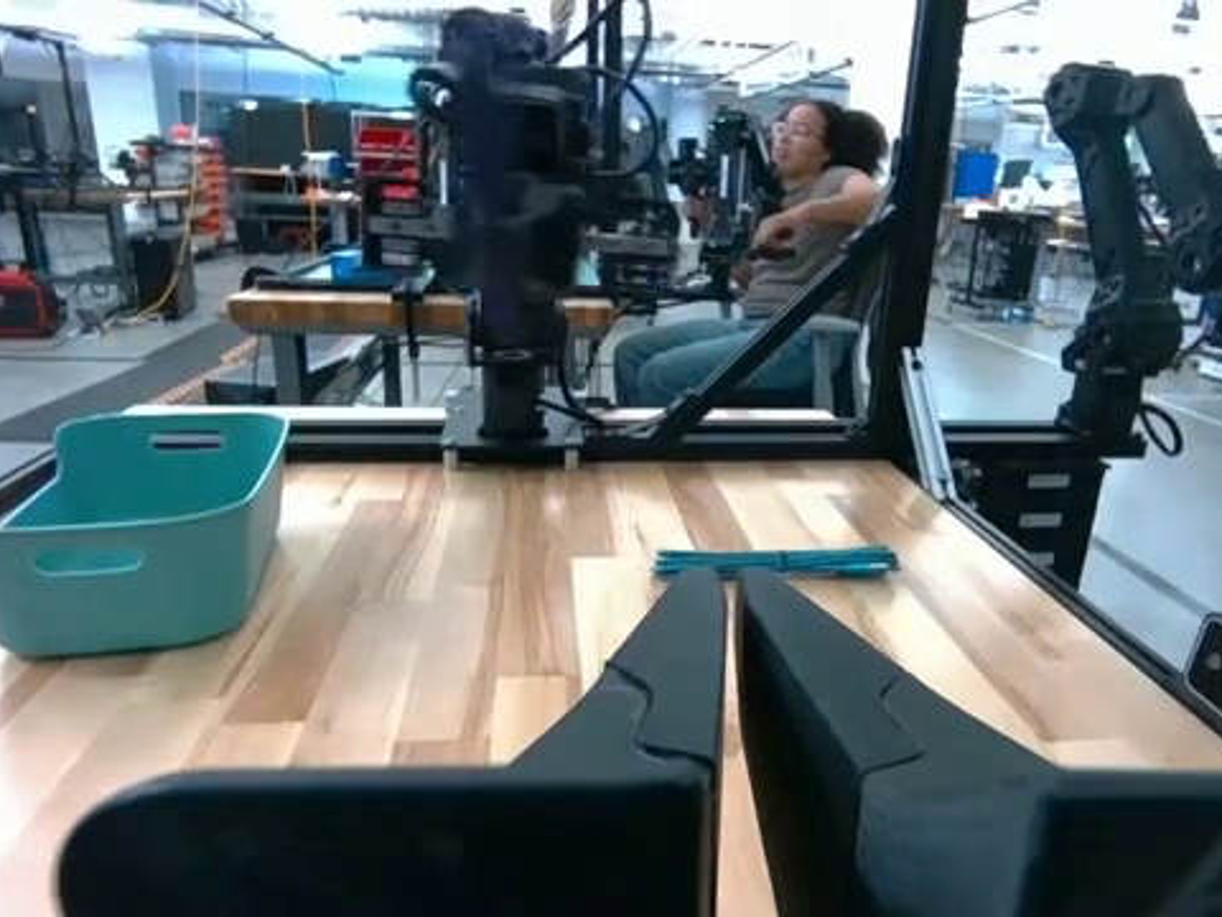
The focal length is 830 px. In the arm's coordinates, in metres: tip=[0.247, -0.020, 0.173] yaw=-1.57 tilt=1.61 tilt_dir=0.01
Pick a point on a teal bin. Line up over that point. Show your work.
Teal bin: pixel (120, 569)
Where the gripper would land: below the picture
Error right in the picture ~ -0.284 m
Error up in the picture ~ 0.275 m
Picture right, in the arm's axes = (cos(yaw), sin(yaw)) = (cos(-1.57), sin(-1.57)) = (0.001, -1.000)
Picture up, in the arm's axes = (-sin(yaw), cos(yaw)) = (1.000, 0.001)
Move = error right * picture right + error up * picture up = -0.284 * (0.001, -1.000) + 0.275 * (1.000, 0.001) = (0.275, 0.284) m
Goal = tip + move = (0.247, -0.020) + (0.275, 0.284) = (0.522, 0.264) m
Length of the move = sqrt(0.275**2 + 0.284**2) = 0.395 m
Already lined up (within 0.02 m)? 0.395 >= 0.02, so no
